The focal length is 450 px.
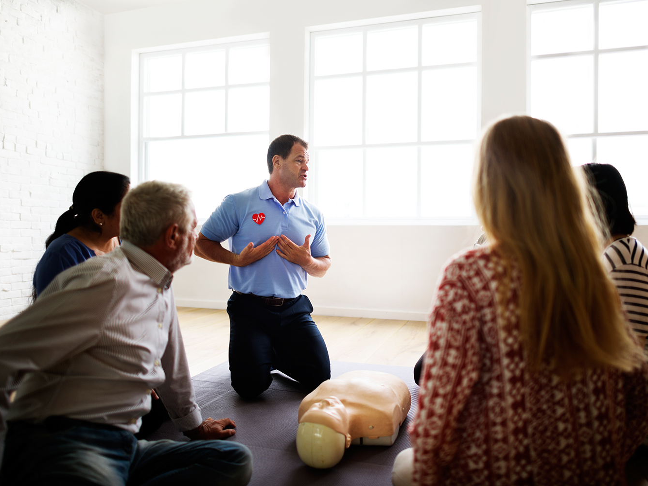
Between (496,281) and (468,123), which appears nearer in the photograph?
(496,281)

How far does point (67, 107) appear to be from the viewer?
5.19 meters

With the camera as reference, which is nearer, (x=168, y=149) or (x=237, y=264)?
(x=237, y=264)

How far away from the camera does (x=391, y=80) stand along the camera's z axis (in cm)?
472

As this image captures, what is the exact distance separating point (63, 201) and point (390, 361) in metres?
4.14

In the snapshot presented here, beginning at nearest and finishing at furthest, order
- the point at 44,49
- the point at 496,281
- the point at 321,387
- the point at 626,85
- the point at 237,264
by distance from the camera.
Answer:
the point at 496,281 → the point at 321,387 → the point at 237,264 → the point at 626,85 → the point at 44,49

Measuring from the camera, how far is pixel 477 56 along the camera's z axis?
441 centimetres

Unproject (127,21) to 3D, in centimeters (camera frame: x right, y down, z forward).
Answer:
(-238, -268, 557)

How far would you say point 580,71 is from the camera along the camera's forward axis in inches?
165

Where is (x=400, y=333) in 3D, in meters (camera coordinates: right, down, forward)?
(0.67, 0.78, 3.92)

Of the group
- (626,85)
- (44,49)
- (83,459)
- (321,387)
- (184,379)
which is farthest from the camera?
(44,49)

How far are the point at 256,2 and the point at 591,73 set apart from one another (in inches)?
137

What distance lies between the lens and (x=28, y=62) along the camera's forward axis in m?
4.71

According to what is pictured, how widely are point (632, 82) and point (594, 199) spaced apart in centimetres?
336

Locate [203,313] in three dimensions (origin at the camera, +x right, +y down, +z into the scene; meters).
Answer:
(-1.29, 0.76, 4.95)

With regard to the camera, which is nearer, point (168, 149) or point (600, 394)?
point (600, 394)

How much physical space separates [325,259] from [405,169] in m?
2.19

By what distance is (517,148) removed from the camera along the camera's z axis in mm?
916

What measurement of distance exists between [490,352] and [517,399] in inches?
4.0

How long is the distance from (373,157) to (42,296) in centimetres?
399

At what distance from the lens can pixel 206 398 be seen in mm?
2353

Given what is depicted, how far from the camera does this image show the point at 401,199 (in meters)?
4.71

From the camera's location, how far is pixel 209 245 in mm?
2652
